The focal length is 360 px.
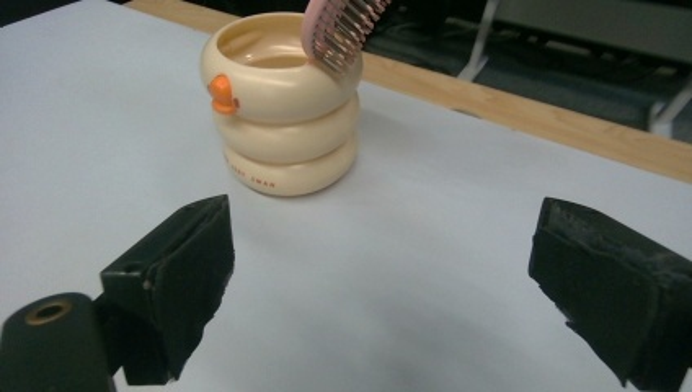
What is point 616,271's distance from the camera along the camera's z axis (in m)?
0.067

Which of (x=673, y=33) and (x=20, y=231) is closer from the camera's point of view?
(x=20, y=231)

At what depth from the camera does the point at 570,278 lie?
0.258 ft

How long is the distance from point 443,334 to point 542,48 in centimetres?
199.7

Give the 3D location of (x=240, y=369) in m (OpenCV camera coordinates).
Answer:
(-0.054, 0.090, 0.183)

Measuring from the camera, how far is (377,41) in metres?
1.749

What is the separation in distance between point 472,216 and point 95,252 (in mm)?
256

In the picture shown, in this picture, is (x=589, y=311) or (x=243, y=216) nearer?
(x=589, y=311)

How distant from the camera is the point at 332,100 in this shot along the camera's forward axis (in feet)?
0.687

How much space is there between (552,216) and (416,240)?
158 millimetres

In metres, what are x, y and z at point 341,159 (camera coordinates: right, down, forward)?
(-0.002, -0.027, 0.255)

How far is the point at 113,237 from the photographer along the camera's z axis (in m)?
0.234

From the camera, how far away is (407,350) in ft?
0.630

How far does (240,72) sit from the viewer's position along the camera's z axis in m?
0.194

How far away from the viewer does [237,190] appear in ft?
0.874

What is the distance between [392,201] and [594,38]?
4.790 ft

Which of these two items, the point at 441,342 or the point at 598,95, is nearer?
the point at 441,342
